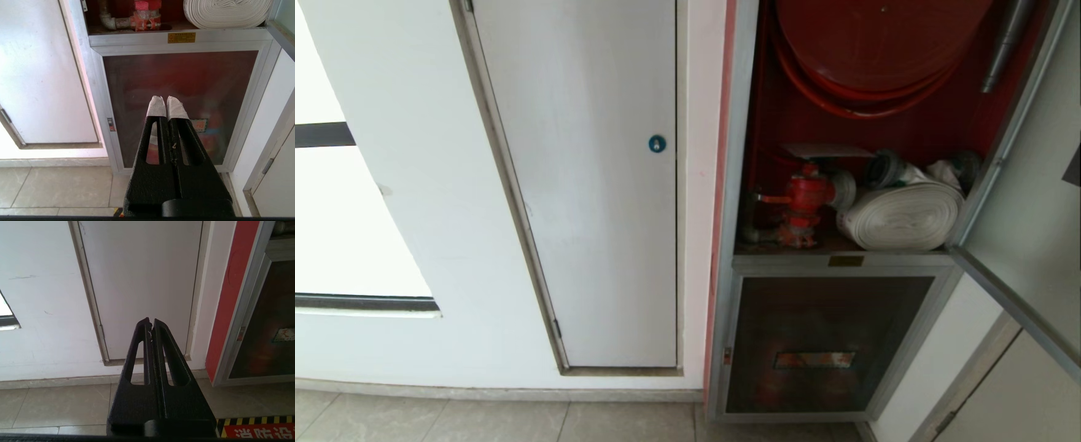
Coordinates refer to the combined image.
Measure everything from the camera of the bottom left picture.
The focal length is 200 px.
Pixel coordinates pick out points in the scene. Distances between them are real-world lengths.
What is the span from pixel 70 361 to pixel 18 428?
52.9 cm

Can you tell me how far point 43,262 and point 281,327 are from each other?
112.6 cm

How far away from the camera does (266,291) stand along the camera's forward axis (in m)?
0.819

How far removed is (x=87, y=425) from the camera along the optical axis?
1.211 metres

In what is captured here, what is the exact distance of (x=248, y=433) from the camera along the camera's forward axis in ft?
3.819

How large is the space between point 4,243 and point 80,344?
631 mm

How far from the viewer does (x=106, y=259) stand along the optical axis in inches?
35.83

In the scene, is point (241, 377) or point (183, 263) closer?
point (183, 263)

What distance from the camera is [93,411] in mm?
1280

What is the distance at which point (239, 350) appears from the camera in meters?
1.038

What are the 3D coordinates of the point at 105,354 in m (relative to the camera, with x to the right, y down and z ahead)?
(-0.276, 0.150, 1.312)

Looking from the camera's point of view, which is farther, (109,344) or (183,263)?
(109,344)

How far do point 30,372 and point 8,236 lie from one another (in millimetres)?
913

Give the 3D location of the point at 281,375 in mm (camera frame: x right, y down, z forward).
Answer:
(770, 255, 1195)

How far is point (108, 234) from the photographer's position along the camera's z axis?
2.772ft

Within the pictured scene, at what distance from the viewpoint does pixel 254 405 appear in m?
1.289

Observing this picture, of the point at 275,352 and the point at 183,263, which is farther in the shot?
the point at 275,352
